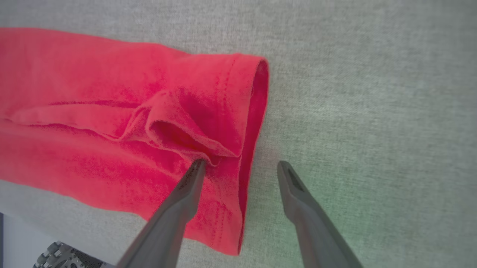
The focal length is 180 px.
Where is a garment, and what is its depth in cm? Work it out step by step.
Location: (121, 109)
Endpoints: (115, 210), (136, 42)
Apparent size = sqrt((136 - 115)**2 + (210 - 42)**2) = 169 px
True size ~ 12.0 cm
Distance from the camera = focal length * true size / apparent size = 180 * 12.0 / 169 = 12.8 cm
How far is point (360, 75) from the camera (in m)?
0.097
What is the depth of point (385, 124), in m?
0.095
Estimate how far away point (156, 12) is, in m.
0.121
